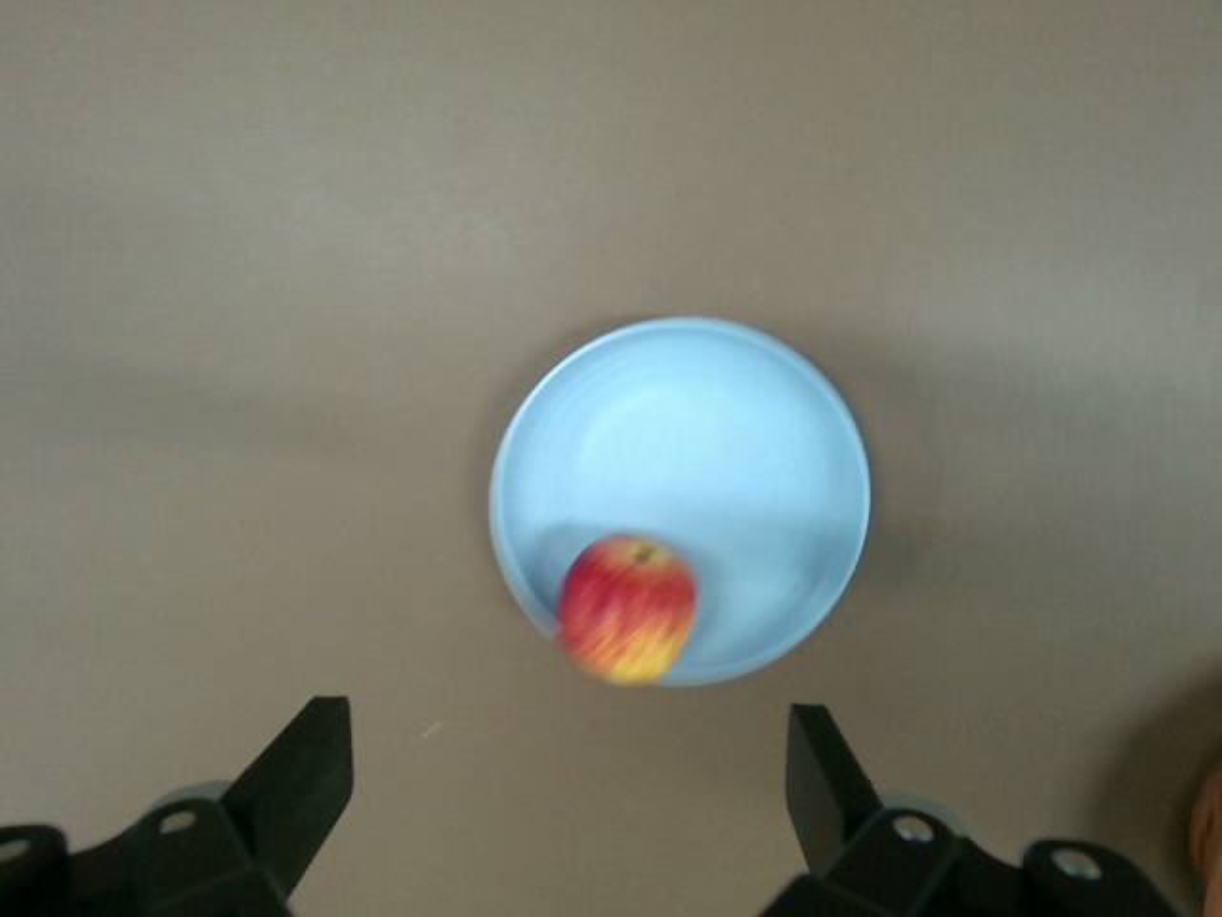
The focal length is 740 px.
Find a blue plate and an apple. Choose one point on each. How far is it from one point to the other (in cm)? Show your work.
Blue plate: pixel (694, 434), depth ~ 40.3 cm
Apple: pixel (625, 612), depth ~ 36.6 cm
Offset in the image plane ~ 9.7 cm
Depth offset = 40.3 - 36.6 = 3.7 cm
Straight-line distance = sqrt(offset in the image plane**2 + depth offset**2) = sqrt(9.7**2 + 3.7**2) = 10.4 cm
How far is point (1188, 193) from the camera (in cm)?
37.2
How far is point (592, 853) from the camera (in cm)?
47.7
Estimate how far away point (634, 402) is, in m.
0.400
